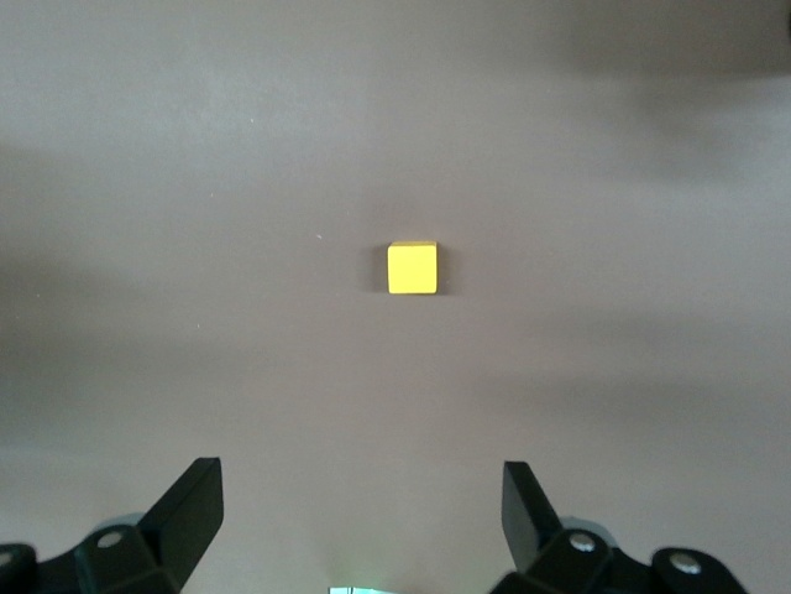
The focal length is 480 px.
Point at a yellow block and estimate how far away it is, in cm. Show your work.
Location: (412, 266)
Endpoints: (414, 241), (414, 295)
Size in pixels = 295 - 241 = 54 px
Actual size ≈ 5.4 cm
Distance from the camera = focal length · actual size / size in pixels = 480 · 5.4 / 54 = 48.0 cm
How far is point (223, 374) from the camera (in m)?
0.593
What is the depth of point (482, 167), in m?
0.510
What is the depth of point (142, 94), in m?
0.525
